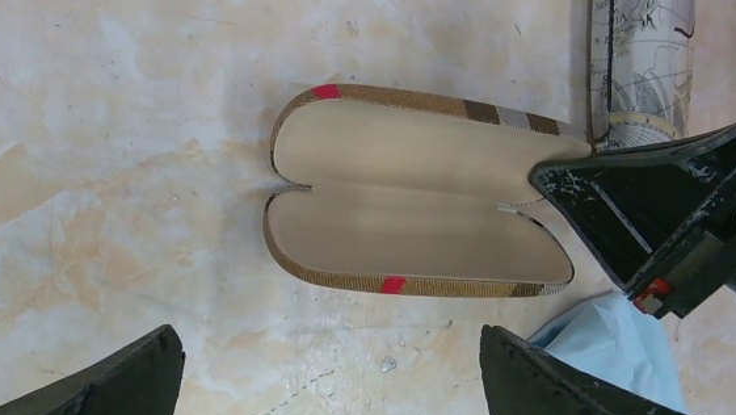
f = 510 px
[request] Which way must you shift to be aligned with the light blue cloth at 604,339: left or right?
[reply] right
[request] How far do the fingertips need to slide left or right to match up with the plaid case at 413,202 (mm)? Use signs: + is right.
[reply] +43
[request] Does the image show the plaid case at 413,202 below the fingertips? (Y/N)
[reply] N
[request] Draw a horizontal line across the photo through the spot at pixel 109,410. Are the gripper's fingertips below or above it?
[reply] above
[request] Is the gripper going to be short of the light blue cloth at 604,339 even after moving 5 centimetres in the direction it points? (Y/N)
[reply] Y
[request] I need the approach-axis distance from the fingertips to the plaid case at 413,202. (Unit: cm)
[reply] 12.0
